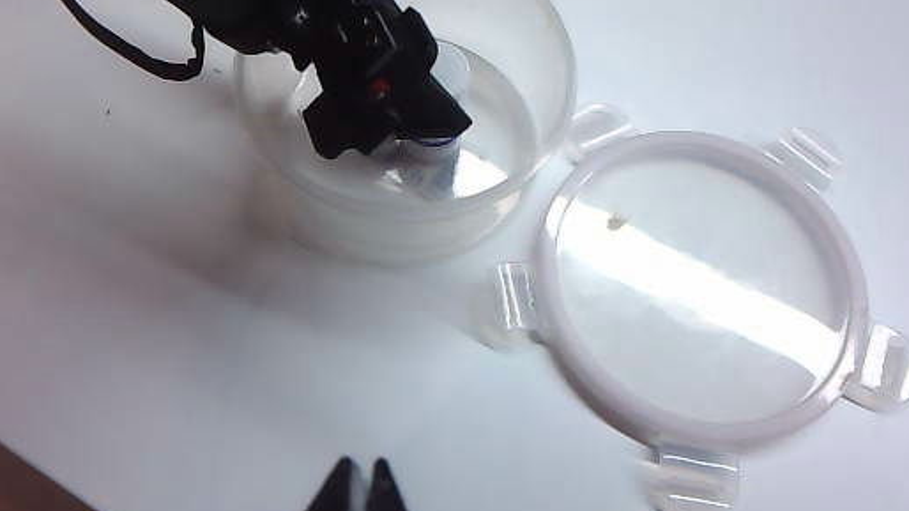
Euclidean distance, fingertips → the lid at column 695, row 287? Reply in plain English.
My estimate: 32.8 cm.

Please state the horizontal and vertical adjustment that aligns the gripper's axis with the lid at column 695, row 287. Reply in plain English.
Move the gripper 13.2 cm right and 17.9 cm down.

